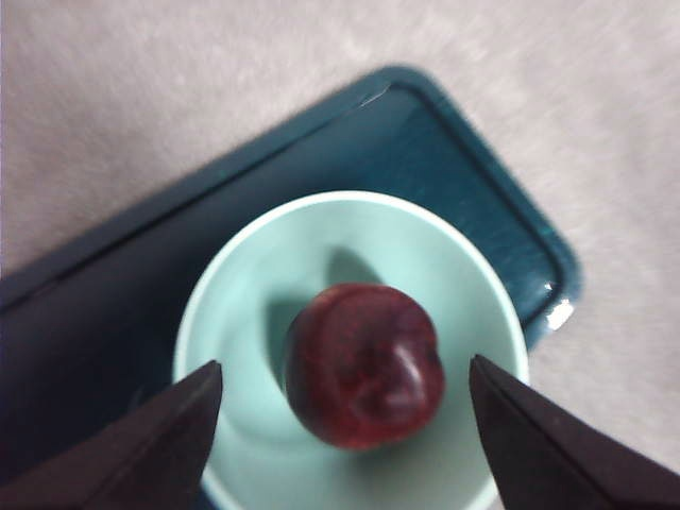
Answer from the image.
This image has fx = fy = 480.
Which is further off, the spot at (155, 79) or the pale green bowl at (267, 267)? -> The spot at (155, 79)
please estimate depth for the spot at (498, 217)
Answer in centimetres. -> Around 26.0 cm
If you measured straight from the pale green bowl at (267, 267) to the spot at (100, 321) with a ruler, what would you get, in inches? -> Around 2.8 in
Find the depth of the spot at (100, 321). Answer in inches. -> Around 7.7 in
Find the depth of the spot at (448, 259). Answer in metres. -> Around 0.201 m
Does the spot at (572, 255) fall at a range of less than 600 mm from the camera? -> Yes
